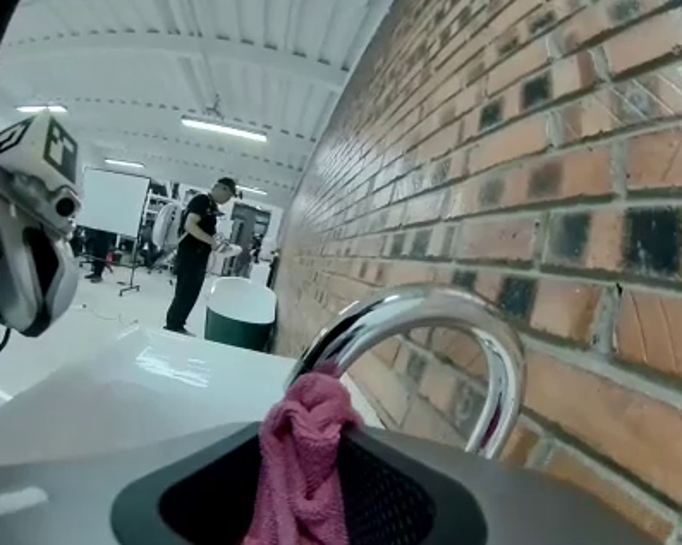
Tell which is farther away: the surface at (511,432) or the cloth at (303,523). the surface at (511,432)
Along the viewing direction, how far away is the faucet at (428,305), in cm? ~12 centimeters
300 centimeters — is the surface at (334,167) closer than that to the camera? yes
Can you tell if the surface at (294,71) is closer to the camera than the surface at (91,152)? yes
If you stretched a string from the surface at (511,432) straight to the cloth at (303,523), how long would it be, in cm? ~13 centimeters
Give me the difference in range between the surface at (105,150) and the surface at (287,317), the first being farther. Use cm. ~184 centimeters
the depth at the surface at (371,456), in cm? ~8 centimeters
